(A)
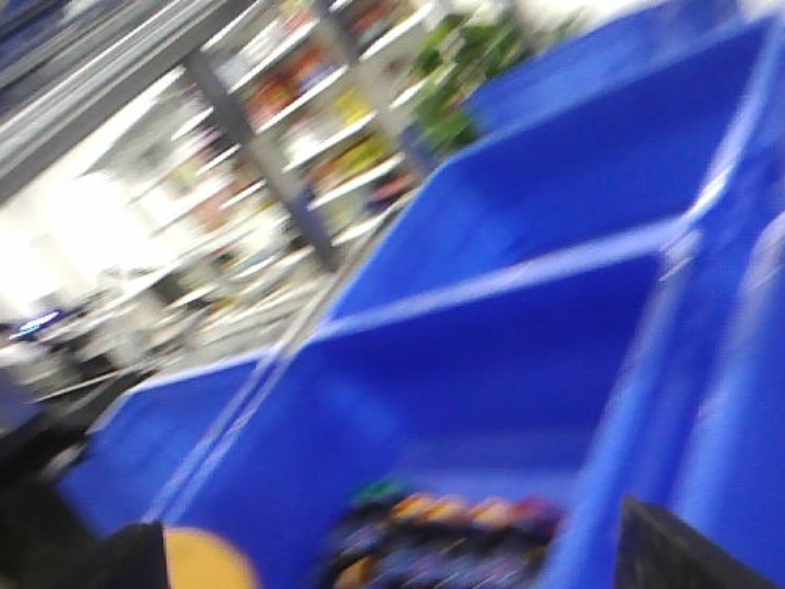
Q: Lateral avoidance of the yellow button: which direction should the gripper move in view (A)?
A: right
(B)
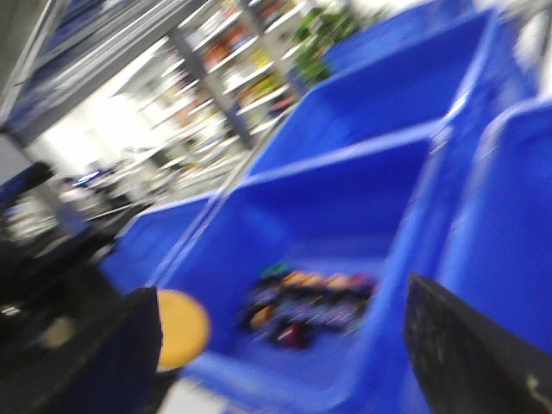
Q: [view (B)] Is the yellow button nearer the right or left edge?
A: left
